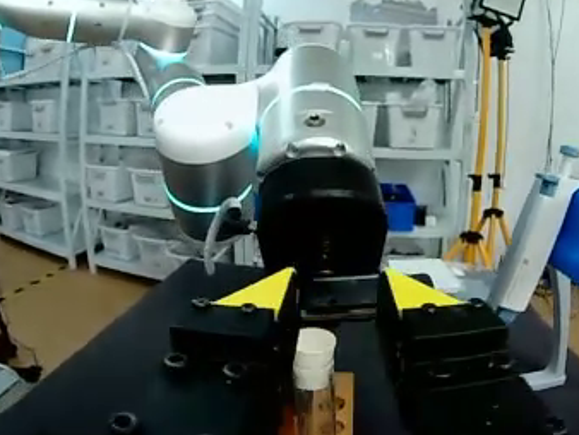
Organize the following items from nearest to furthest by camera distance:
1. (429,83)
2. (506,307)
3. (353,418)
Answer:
(506,307)
(353,418)
(429,83)

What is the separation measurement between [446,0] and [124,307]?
112.29 inches

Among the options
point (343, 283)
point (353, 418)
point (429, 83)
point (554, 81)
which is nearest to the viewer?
point (343, 283)

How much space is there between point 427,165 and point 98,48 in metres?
2.314

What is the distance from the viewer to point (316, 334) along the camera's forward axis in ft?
0.547

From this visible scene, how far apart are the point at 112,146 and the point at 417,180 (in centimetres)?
226.4

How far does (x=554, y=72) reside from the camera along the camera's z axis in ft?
6.248

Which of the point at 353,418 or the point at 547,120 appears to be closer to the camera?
the point at 353,418

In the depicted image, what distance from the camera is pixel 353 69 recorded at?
1698 millimetres

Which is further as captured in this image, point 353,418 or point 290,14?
point 290,14

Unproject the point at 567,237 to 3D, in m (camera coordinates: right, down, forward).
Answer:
(0.218, 0.028, 0.227)

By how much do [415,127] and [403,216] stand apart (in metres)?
0.453

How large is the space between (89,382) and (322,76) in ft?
1.492

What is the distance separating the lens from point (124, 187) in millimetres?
2175

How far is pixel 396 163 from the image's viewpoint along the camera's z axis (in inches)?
89.43

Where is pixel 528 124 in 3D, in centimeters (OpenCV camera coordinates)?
(163.6, -58.2, 203.0)

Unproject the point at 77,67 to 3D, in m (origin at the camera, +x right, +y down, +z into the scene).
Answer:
(-1.579, -0.968, 2.131)

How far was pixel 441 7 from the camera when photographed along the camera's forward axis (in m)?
1.960

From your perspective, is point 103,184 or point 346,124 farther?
point 103,184

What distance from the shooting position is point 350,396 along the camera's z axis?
289mm

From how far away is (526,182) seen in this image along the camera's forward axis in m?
2.131

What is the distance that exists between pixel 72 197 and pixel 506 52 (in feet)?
10.067

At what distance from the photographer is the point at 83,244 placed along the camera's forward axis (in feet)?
8.106
